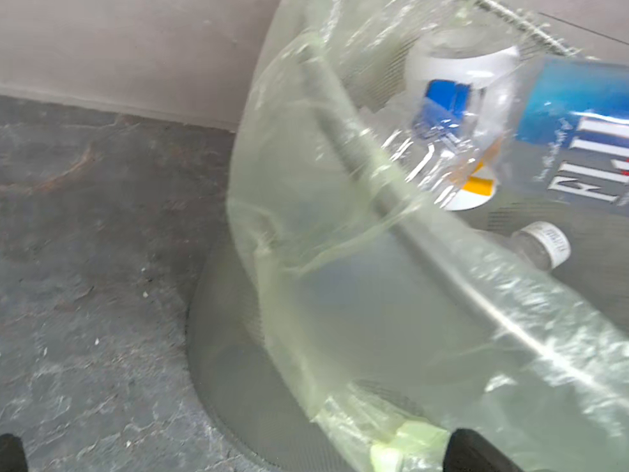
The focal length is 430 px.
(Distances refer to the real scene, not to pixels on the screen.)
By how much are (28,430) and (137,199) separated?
0.217 metres

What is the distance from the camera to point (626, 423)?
13.7cm

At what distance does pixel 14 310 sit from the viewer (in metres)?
0.309

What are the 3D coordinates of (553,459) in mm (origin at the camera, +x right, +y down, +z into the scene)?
(74, 67, 156)

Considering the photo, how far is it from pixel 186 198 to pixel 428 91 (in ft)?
0.900

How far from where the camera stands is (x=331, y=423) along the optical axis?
0.659ft

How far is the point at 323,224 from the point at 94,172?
34.5 centimetres

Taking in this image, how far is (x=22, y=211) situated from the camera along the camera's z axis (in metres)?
0.349

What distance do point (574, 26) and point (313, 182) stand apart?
0.644 metres

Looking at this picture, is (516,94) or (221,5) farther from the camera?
(221,5)

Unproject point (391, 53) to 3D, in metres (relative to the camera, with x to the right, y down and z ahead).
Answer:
(0.050, -0.119, 0.308)

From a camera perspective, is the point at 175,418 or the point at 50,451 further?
the point at 175,418

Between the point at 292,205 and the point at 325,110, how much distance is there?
3.5 centimetres

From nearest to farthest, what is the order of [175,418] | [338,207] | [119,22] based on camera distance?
[338,207] → [175,418] → [119,22]

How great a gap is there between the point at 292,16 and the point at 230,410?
0.844 ft

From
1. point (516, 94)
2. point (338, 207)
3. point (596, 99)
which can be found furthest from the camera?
point (516, 94)

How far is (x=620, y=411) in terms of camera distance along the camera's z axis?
0.441ft

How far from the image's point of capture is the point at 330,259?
15.7cm

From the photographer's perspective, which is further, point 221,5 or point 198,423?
point 221,5

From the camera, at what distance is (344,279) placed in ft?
0.514

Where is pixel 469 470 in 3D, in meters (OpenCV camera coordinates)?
(0.029, 0.043, 0.092)

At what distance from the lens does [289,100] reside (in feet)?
0.523

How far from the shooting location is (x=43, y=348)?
307mm
